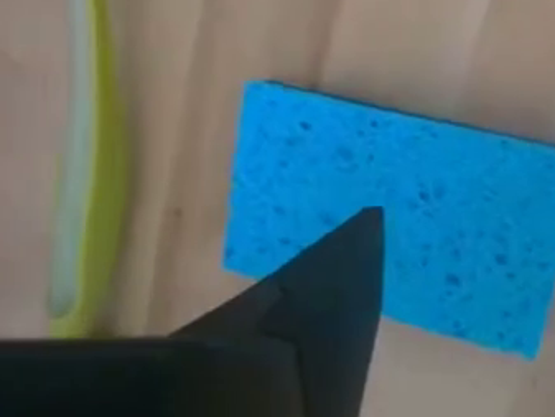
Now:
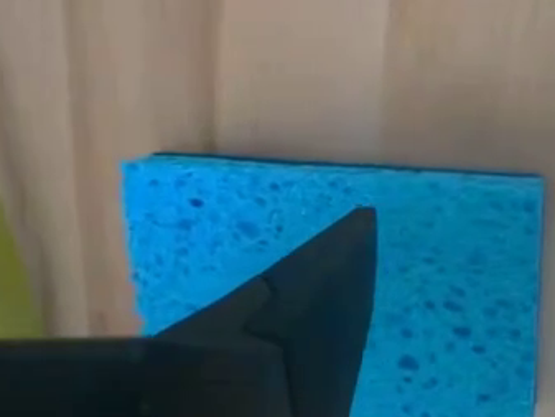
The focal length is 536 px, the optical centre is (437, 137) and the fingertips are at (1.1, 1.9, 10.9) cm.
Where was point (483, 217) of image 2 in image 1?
[536, 173]
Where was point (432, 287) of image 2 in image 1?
[485, 220]
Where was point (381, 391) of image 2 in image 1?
[425, 300]
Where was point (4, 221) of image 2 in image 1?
[123, 109]
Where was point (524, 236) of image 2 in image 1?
out of view
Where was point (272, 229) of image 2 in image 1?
[365, 157]
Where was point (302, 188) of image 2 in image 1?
[397, 128]
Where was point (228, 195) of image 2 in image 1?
[334, 123]
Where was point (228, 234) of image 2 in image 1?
[326, 155]
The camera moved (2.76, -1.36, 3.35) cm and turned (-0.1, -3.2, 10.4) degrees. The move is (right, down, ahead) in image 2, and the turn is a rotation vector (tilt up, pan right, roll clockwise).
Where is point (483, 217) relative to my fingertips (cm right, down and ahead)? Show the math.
Match in image 1: (536, 173)
Lens distortion: small
Without the rotation = (536, 173) rotated by (0.1, 3.2, -10.4) degrees = (572, 151)
Parallax in x = 572 - 483 = 89 px
Pixels from centre = 572 - 437 = 135 px
Depth = (focal length · move right - pixels from centre · move ahead) / parallax = (536 · 2.76 - 135 · 3.35) / 89 = (1479.36 - 452.25) / 89 = 1027.11 / 89 = 11.5 cm
Right of the camera = (x - centre x) · depth / focal length = (483 - 437) · 11.5 / 536 = 1.0 cm
Down from the camera = (y - centre y) · depth / focal length = (217 - 137) · 11.5 / 536 = 1.7 cm
Offset = (right, down, depth) - fingertips = (1.0, 1.7, 11.5) - (1.1, 1.9, 10.9) = (-0.1, -0.2, 0.6) cm
Between the fingers? maybe
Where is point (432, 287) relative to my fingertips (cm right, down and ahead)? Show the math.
Match in image 1: (485, 220)
Lens distortion: small
Without the rotation = (485, 220) rotated by (0.1, 3.2, -10.4) degrees = (529, 207)
Parallax in x = 529 - 432 = 97 px
Pixels from centre = 529 - 437 = 92 px
Depth = (focal length · move right - pixels from centre · move ahead) / parallax = (536 · 2.76 - 92 · 3.35) / 97 = (1479.36 - 308.2) / 97 = 1171.16 / 97 = 12.1 cm
Right of the camera = (x - centre x) · depth / focal length = (432 - 437) · 12.1 / 536 = -0.1 cm
Down from the camera = (y - centre y) · depth / focal length = (287 - 137) · 12.1 / 536 = 3.4 cm
Offset = (right, down, depth) - fingertips = (-0.1, 3.4, 12.1) - (1.1, 1.9, 10.9) = (-1.2, 1.5, 1.2) cm
Between the fingers? no
